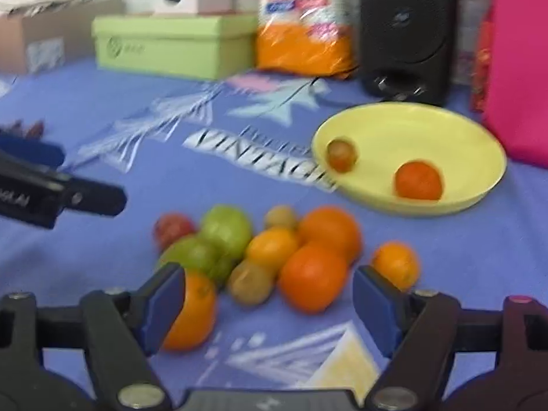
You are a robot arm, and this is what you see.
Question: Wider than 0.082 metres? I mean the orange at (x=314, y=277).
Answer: No

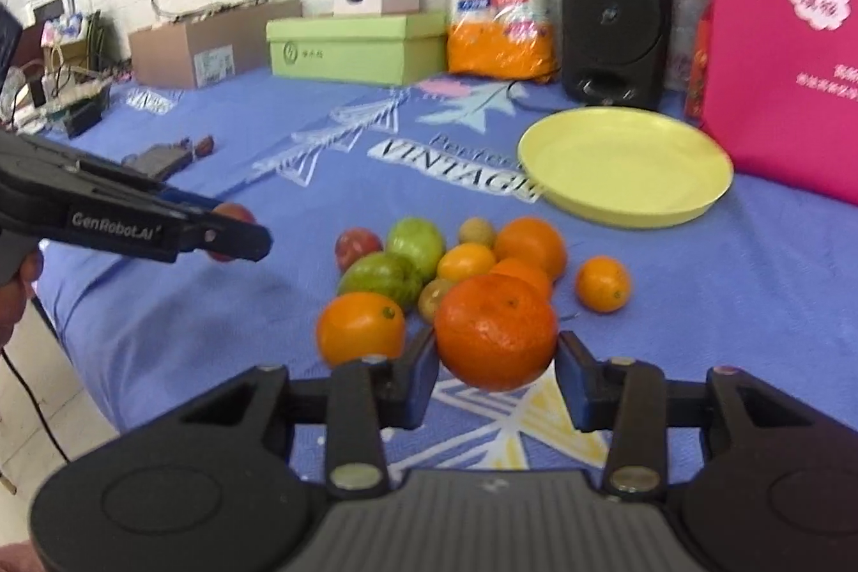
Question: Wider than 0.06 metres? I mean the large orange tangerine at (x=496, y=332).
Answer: No

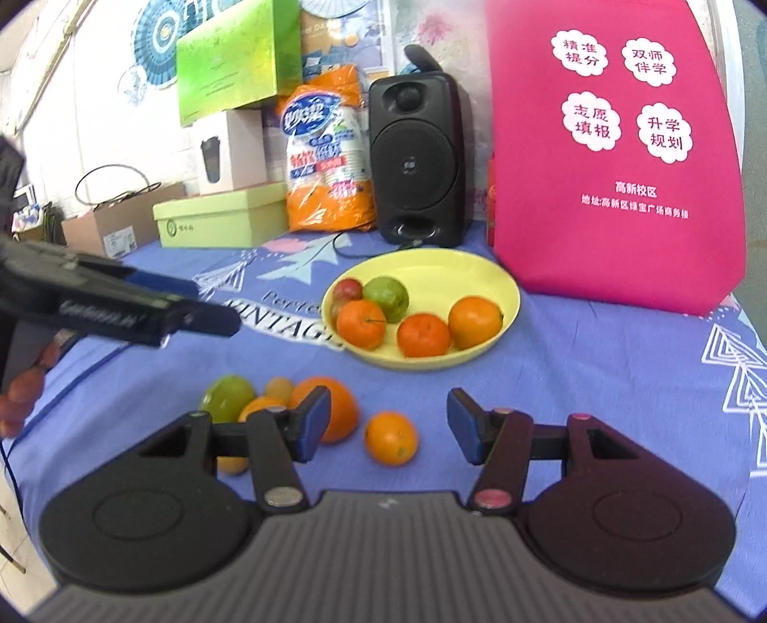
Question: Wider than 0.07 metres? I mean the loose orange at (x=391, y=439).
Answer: No

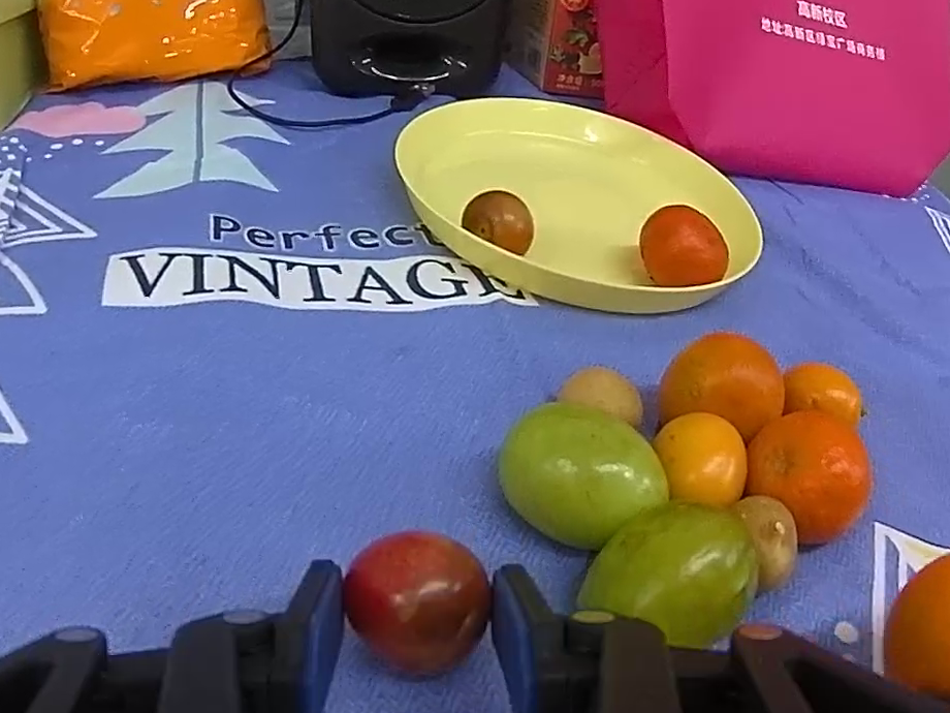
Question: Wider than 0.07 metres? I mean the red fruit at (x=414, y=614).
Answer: No

